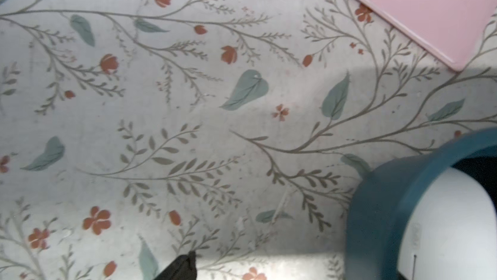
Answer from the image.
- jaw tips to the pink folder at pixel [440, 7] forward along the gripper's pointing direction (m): 0.10
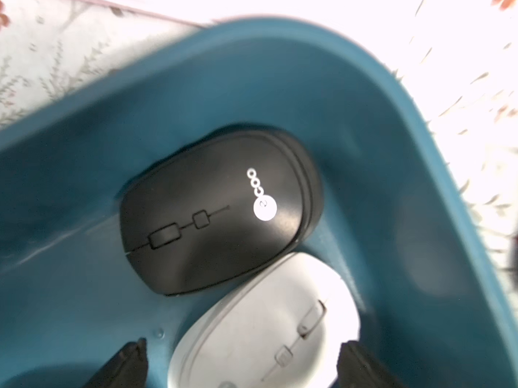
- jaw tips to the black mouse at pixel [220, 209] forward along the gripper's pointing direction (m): 0.03
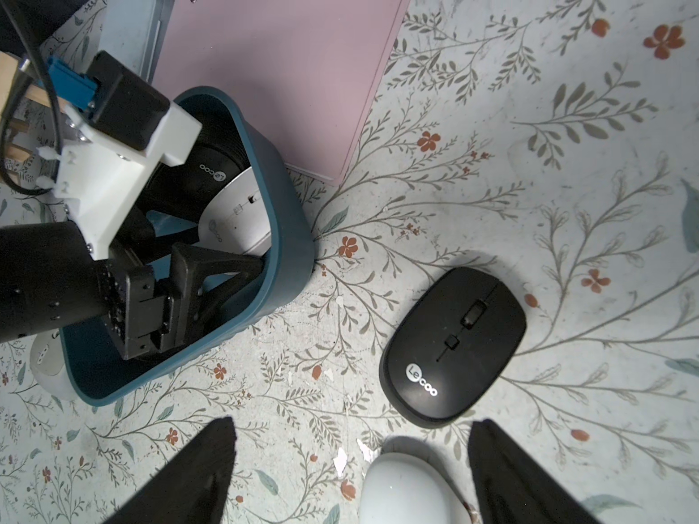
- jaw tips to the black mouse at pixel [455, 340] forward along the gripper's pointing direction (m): 0.07
